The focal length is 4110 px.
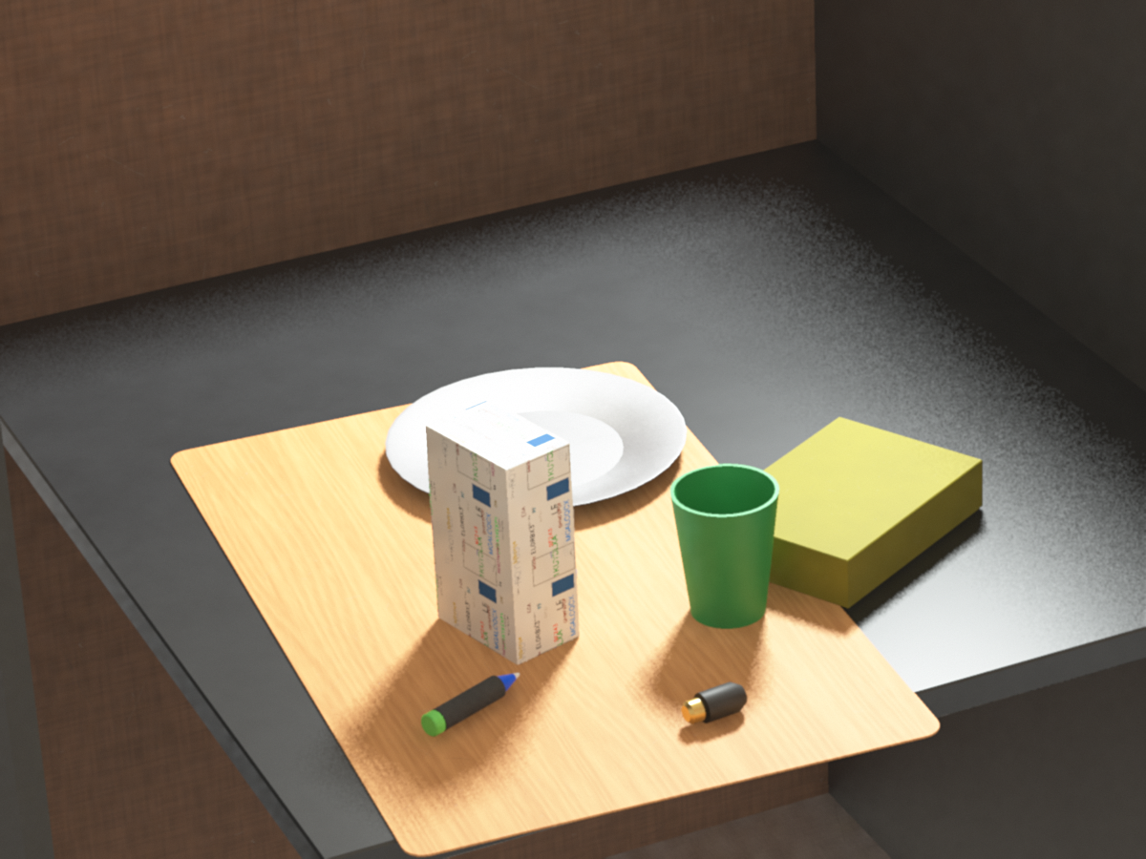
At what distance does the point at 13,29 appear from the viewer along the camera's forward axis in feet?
11.67

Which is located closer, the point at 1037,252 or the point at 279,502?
the point at 279,502

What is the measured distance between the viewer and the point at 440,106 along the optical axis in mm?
3765

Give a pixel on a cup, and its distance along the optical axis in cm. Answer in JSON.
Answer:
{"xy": [726, 541], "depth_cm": 309.7}

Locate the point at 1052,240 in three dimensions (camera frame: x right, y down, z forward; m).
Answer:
(0.414, -0.164, 3.552)

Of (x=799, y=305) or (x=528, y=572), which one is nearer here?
(x=528, y=572)

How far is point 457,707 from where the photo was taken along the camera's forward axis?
3.03 m

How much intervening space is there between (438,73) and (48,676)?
673 millimetres

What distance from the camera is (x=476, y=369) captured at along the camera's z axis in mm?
3552

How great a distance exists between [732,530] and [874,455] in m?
0.24

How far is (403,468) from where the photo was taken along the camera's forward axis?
11.031ft

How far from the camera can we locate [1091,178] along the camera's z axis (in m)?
3.46

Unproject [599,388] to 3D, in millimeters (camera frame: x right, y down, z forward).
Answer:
(22, -34, 3478)

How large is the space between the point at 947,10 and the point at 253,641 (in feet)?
3.01

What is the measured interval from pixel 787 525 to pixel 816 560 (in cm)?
4.6

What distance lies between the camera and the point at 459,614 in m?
3.15

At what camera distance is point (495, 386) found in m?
3.49

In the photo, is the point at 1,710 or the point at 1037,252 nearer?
the point at 1,710
